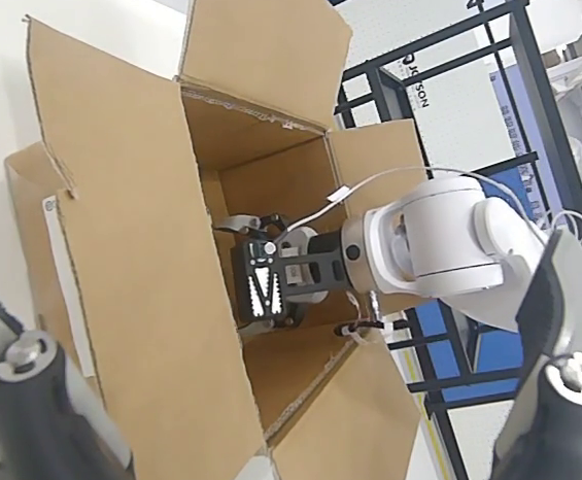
The camera is separated from the point at (553, 365) by 8.3 cm.
The camera depth at the point at (541, 103) is 103.4 cm.
Relative to the camera, the point at (209, 245) sits at a depth of 29.0 cm.
Measured point to point, the point at (311, 200) and the point at (461, 153) are 264.6 cm apart.
Of the point at (461, 153) and the point at (311, 200), the shallower in depth is the point at (311, 200).
Seen from the camera, the point at (419, 160) lies at a depth of 61.0 cm.
Along the camera's viewing axis, the point at (535, 72) is 100.5 cm out.
